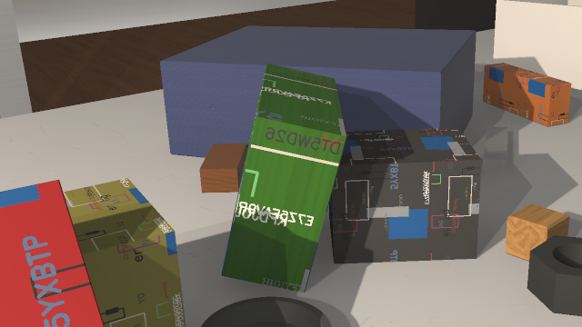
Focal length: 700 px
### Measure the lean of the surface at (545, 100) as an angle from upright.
1 degree.

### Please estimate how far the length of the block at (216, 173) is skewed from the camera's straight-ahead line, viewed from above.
5 degrees.

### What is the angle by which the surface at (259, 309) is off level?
55 degrees.

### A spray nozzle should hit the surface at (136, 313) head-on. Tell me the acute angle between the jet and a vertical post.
90 degrees.

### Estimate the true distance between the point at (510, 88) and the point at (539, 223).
0.273 m.

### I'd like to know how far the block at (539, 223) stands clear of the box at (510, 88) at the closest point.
0.208 m.

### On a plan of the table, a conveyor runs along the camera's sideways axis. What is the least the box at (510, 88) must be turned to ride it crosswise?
20 degrees.

